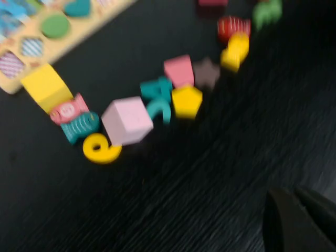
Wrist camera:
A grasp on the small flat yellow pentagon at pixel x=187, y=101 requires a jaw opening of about 3.3 cm.
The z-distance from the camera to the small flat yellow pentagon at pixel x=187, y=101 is 35.7 cm.
